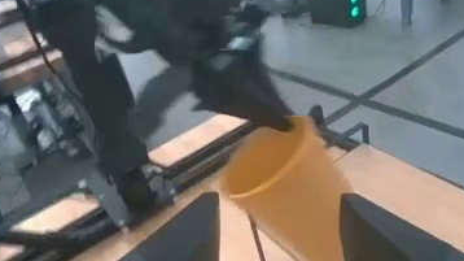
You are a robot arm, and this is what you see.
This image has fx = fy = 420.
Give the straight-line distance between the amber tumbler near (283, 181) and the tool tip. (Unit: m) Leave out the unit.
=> 0.196
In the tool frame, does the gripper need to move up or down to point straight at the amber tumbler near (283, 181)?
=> down
